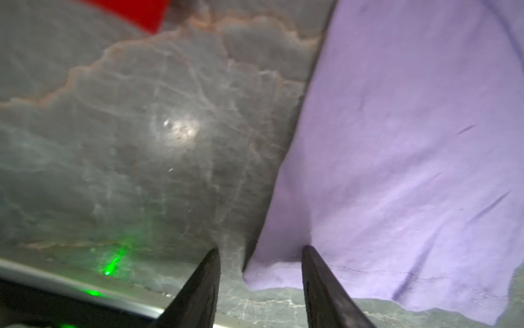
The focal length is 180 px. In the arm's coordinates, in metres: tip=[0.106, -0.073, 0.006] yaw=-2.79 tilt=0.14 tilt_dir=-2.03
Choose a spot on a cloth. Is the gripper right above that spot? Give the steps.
Cloth: pixel (399, 188)
Where the gripper would land: (259, 259)
Gap right in the picture ≈ 0.066 m
Gap up in the picture ≈ 0.037 m
Picture right, in the arm's axes = (cos(yaw), sin(yaw)) = (cos(-2.79), sin(-2.79)) = (-0.939, -0.344)
Picture up, in the arm's axes = (-sin(yaw), cos(yaw)) = (0.344, -0.939)
Move = gap right · picture right + gap up · picture up = 0.066 · (-0.939, -0.344) + 0.037 · (0.344, -0.939) = (-0.049, -0.057) m
Target = tip + move = (0.106, -0.073) + (-0.049, -0.057) = (0.057, -0.130) m
Distance to move = √((-0.049)² + (-0.057)²) = 0.075 m
Lined up (within 0.02 m)? 0.075 ≥ 0.02, so no
